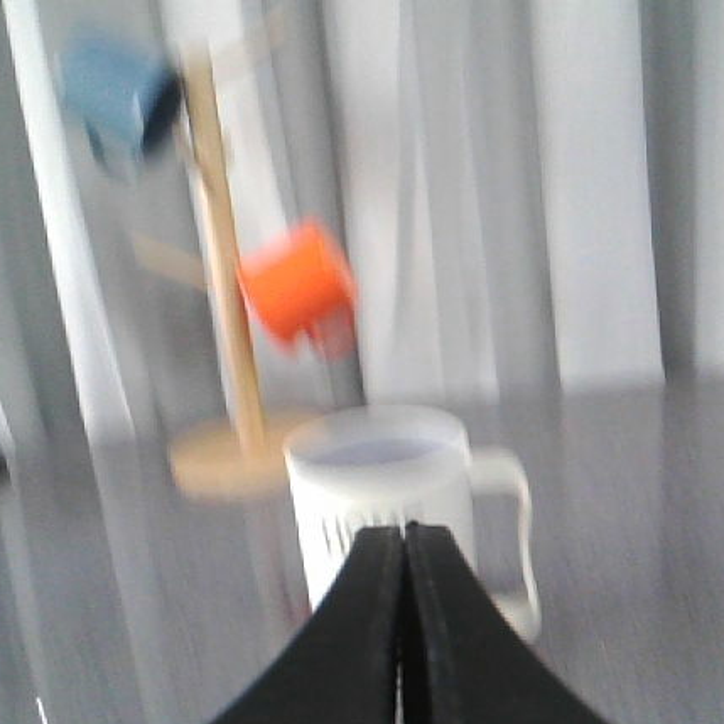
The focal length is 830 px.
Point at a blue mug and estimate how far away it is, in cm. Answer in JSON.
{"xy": [125, 93], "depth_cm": 57.6}
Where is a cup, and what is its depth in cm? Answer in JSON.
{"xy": [373, 446], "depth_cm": 40.8}
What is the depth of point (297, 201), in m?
0.736
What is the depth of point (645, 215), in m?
0.718
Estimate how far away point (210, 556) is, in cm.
50.1
